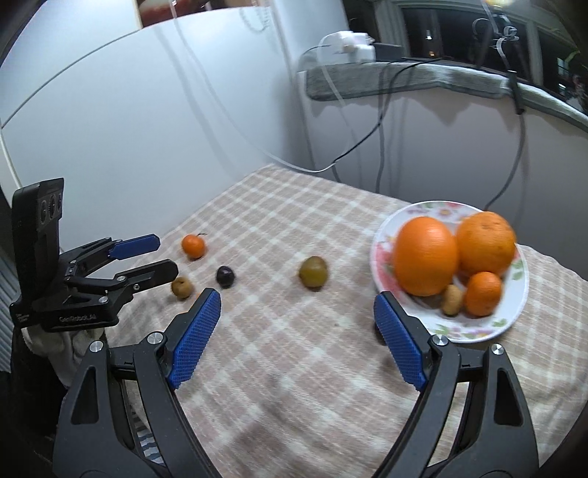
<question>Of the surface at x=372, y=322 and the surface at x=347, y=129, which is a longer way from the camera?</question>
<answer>the surface at x=347, y=129</answer>
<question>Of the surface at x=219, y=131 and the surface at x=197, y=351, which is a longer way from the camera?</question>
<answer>the surface at x=219, y=131</answer>
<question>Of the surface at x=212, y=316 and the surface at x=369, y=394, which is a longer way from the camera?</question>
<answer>the surface at x=369, y=394</answer>
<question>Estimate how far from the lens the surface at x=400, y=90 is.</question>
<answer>approximately 12.6 in</answer>
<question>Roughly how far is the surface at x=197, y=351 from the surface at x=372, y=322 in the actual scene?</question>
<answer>approximately 6.3 in</answer>
